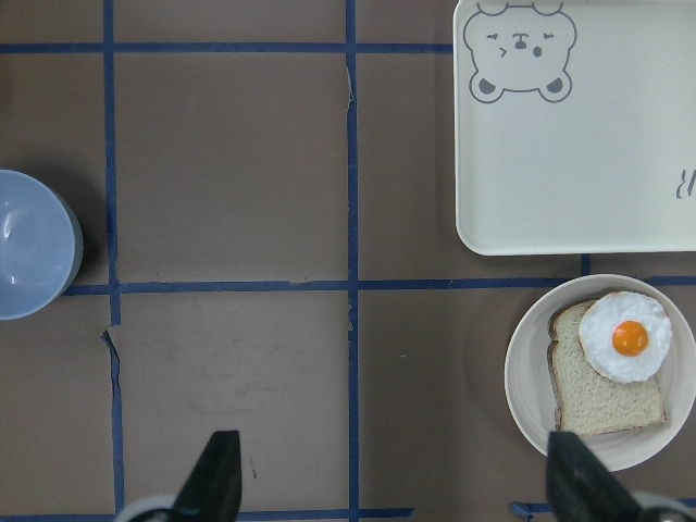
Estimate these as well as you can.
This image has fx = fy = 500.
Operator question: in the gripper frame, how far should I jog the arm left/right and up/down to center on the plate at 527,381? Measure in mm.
165 mm right, 102 mm down
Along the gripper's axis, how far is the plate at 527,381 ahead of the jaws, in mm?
Approx. 344 mm
